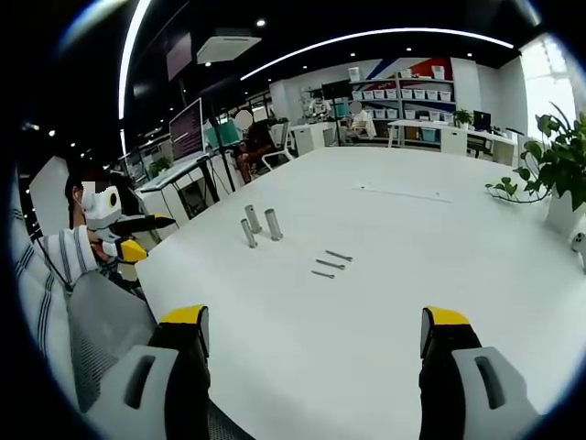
what is distance of the spot at column 302, row 162 to the camera
[A] 51 centimetres [B] 283 centimetres [C] 160 centimetres [D] 91 centimetres

D

What's the spatial distance between the spot at column 302, row 162 and the spot at column 384, row 273?
[A] 75 centimetres [B] 42 centimetres

A

does the spot at column 340, row 102 sit closer to the lens than the spot at column 406, row 253 does
[A] Yes [B] No

B

From where this photo was taken, how far away is the spot at column 334, row 272?
[A] 29 centimetres [B] 51 centimetres

A

